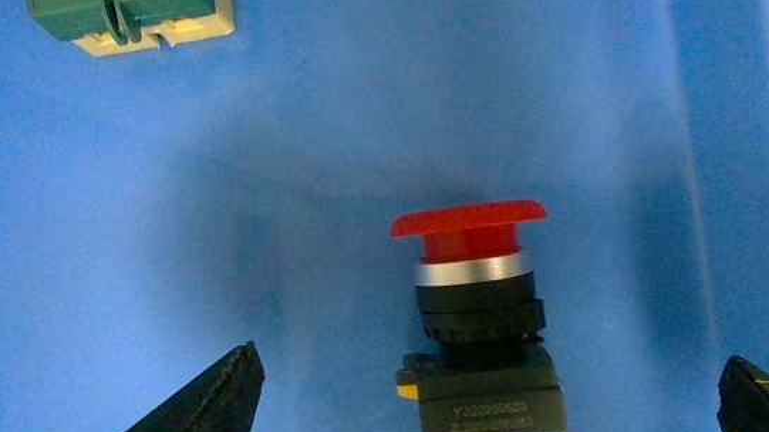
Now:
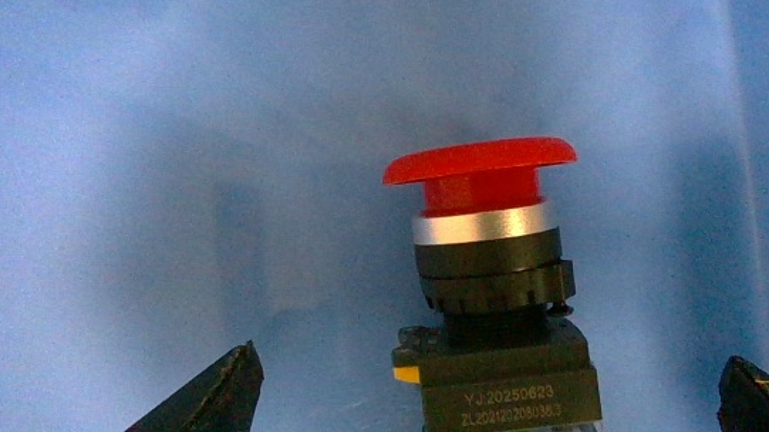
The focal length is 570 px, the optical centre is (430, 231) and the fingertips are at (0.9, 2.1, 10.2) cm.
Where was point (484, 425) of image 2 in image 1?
out of view
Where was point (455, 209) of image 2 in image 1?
[448, 257]
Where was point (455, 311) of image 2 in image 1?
[447, 339]
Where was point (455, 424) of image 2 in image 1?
out of view
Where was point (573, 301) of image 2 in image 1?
[544, 332]
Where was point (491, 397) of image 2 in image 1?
[475, 410]
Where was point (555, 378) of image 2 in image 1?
[527, 395]
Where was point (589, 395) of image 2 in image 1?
[555, 410]
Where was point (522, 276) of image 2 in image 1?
[501, 312]
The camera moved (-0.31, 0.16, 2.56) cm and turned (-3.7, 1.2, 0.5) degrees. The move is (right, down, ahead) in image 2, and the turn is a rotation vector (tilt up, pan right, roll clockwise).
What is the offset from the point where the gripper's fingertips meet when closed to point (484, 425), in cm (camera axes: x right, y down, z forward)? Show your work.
In image 1: out of view, so can't triangulate
Depth by eye ≈ 10.0 cm
Right of the camera = (x - centre x) * depth / focal length = (484 - 430) * 10.0 / 570 = 0.9 cm
Down from the camera = (y - centre y) * depth / focal length = (425 - 231) * 10.0 / 570 = 3.4 cm
Offset = (right, down, depth) - fingertips = (0.9, 3.4, 10.0) - (0.9, 2.1, 10.2) = (0.0, 1.3, -0.2) cm
Is that point where the fingertips would close? maybe
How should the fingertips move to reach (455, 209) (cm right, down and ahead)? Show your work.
In image 1: (448, 257)
Lens distortion: small
Without the rotation = (448, 257) rotated by (3.7, -1.2, -0.5) degrees = (436, 220)
Parallax in x = 436 - 455 = -19 px
Pixels from centre = 436 - 430 = 6 px
Depth = (focal length * move right - pixels from centre * move ahead) / parallax = (570 * (-0.31) - 6 * 2.56) / (-19) = (-176.7 - 15.36) / (-19) = -192.06 / (-19) = 10.1 cm
Right of the camera = (x - centre x) * depth / focal length = (455 - 430) * 10.1 / 570 = 0.4 cm
Down from the camera = (y - centre y) * depth / focal length = (209 - 231) * 10.1 / 570 = -0.4 cm
Offset = (right, down, depth) - fingertips = (0.4, -0.4, 10.1) - (0.9, 2.1, 10.2) = (-0.5, -2.5, -0.1) cm
Is that point where the fingertips would close? no
